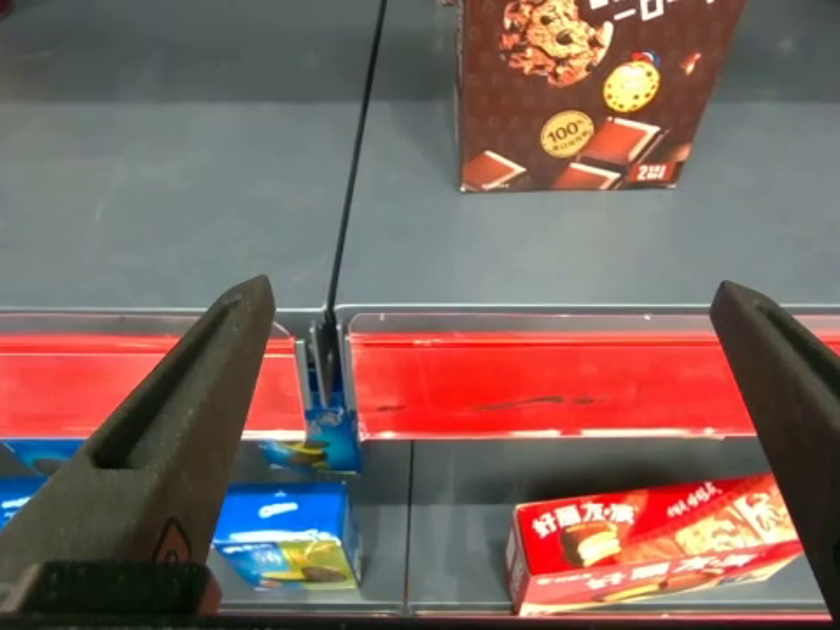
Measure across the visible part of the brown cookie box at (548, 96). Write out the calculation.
Real span ~ 9.1 cm
Opposite edges: (459, 96), (709, 96)
Span in the image = 709 - 459 = 250 px
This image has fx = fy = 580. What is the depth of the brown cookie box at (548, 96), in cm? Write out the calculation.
Depth = focal length * real span / span in the image = 580 * 9.1 / 250 = 21.1 cm
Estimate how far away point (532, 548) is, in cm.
44.0
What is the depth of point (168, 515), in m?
0.075
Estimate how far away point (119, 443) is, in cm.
7.8
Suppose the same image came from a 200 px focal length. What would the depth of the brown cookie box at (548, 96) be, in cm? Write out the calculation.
Depth = focal length * real span / span in the image = 200 * 9.1 / 250 = 7.3 cm
